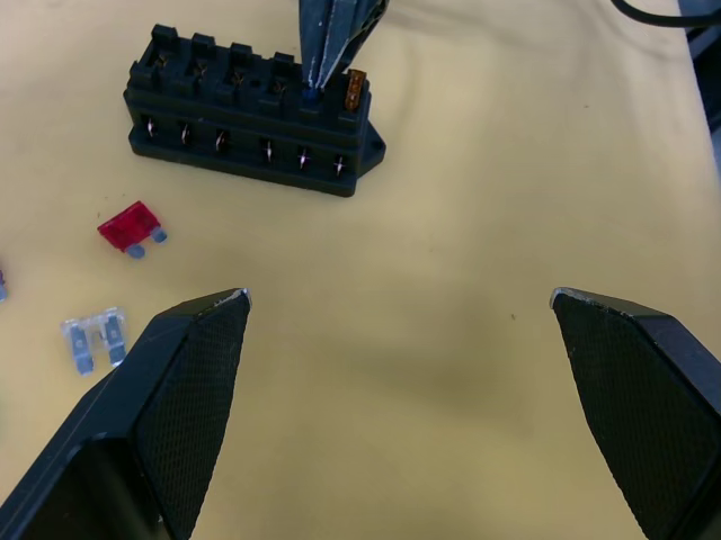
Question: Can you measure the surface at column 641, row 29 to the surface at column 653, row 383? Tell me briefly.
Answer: I get 31.6 cm.

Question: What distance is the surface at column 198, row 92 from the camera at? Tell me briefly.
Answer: The depth is 17.7 cm.

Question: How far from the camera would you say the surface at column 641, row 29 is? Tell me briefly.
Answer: The surface at column 641, row 29 sits about 29.1 cm away.

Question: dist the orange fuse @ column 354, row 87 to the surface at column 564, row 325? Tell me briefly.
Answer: 12.3 cm or so.

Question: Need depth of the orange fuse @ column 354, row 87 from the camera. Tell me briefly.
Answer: Roughly 17.6 cm from the viewpoint.

